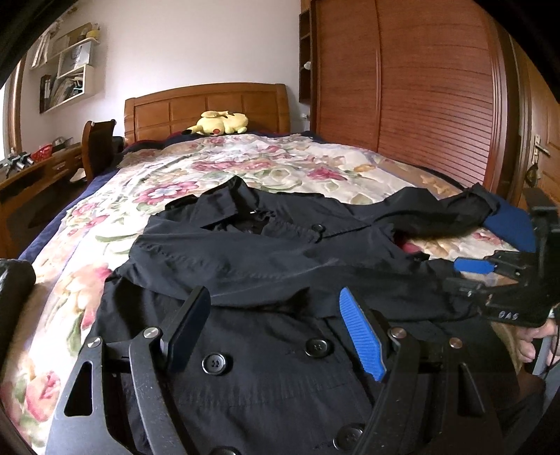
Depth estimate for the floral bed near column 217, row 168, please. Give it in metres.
0.806 m

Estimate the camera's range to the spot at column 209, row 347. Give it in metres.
0.180 m

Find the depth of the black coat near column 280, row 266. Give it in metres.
0.287 m

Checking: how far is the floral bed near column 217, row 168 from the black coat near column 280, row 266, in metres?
0.645 m

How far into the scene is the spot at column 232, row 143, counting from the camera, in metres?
1.296 m

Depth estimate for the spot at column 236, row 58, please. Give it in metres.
1.357 m

